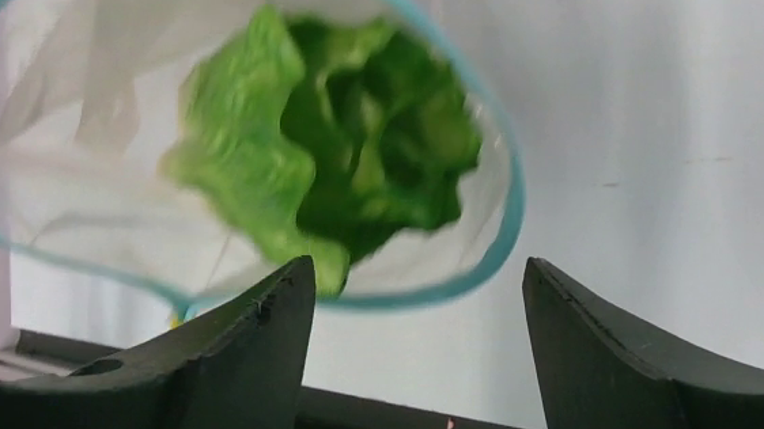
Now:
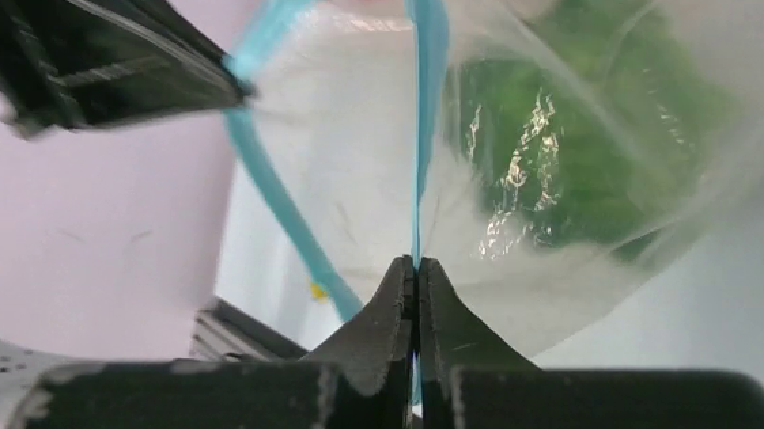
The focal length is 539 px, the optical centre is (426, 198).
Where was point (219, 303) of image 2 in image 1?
[22, 335]
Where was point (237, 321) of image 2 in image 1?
[48, 349]
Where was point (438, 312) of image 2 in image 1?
on the gripper
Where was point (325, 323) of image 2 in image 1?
[159, 318]
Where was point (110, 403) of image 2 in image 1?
on the gripper
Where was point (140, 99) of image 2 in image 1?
moved
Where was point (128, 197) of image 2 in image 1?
out of view
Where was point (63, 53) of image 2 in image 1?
out of view
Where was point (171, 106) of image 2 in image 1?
moved
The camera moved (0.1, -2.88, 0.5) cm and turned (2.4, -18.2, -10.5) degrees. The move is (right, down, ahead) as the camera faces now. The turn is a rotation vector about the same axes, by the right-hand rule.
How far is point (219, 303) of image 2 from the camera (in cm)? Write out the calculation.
Match in image 1: (22, 335)
Lens distortion: too large to triangulate
Depth: about 87.6 cm
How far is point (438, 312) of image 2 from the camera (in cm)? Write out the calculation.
Match in image 1: it moves with the camera, so can't triangulate
Depth: about 10.0 cm
